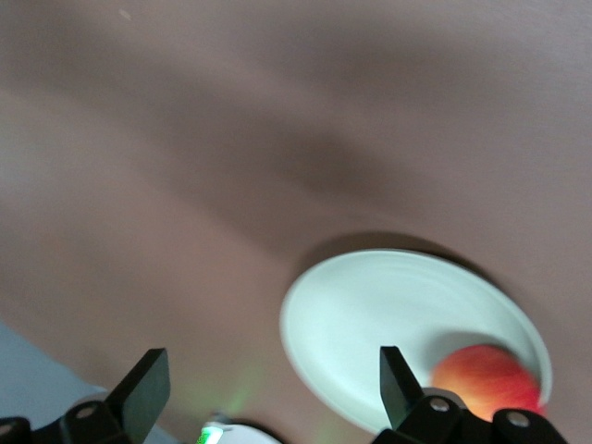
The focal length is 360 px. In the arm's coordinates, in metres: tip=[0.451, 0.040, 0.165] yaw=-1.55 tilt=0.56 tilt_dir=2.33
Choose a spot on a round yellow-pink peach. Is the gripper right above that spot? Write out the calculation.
Round yellow-pink peach: pixel (486, 379)
Where the gripper would land: (366, 211)
Offset right in the image ≈ 0.108 m
Offset up in the image ≈ -0.089 m
Image right, in the arm's axes = (cos(yaw), sin(yaw)) = (cos(-1.55), sin(-1.55)) = (0.021, -1.000)
Image up, in the arm's axes = (-sin(yaw), cos(yaw)) = (1.000, 0.021)
Move = offset right × image right + offset up × image up = 0.108 × (0.021, -1.000) + (-0.089) × (1.000, 0.021) = (-0.087, -0.110) m
Goal = tip + move = (0.451, 0.040) + (-0.087, -0.110) = (0.364, -0.070) m
Length of the move = √((-0.087)² + (-0.110)²) = 0.140 m
Lined up (within 0.02 m)? 0.140 ≥ 0.02, so no
